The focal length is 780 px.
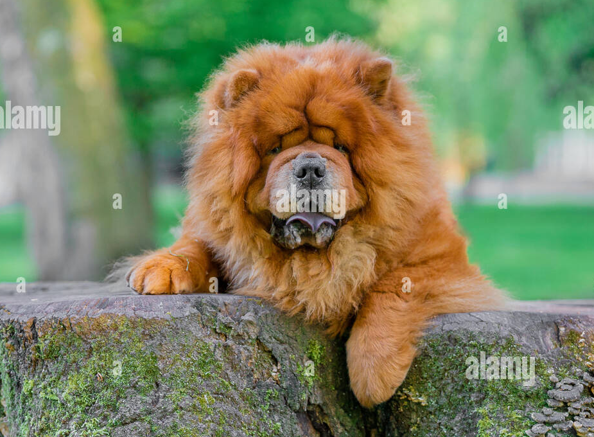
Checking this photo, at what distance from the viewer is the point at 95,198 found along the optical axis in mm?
9685

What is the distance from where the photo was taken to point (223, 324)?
10.8 feet

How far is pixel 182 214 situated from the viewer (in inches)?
180

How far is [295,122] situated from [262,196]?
360mm

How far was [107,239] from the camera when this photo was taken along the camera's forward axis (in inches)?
382

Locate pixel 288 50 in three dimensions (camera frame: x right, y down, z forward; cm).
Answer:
(-4, -84, 388)

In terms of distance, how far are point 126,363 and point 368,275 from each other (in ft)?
3.83

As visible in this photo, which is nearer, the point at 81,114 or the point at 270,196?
the point at 270,196

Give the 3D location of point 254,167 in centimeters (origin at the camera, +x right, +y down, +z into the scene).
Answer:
(-19, -23, 348)

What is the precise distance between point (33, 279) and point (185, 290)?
27.4ft

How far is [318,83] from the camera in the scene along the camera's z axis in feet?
11.5

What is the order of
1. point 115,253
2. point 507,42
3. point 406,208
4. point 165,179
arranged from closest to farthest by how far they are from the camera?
1. point 406,208
2. point 115,253
3. point 507,42
4. point 165,179

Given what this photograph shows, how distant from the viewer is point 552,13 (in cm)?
1064

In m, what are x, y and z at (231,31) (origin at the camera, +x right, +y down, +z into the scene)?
(-0.95, -2.73, 11.39)

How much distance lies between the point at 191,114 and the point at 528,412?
86.8 inches

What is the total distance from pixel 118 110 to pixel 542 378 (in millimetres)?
8020

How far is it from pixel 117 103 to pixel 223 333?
771 cm

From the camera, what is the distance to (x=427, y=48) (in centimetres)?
1682

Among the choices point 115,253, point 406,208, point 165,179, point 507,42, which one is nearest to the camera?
point 406,208

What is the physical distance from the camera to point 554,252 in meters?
15.3

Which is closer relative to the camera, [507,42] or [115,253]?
[115,253]

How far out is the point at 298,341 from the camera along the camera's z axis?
346 cm

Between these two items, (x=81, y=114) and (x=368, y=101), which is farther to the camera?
(x=81, y=114)
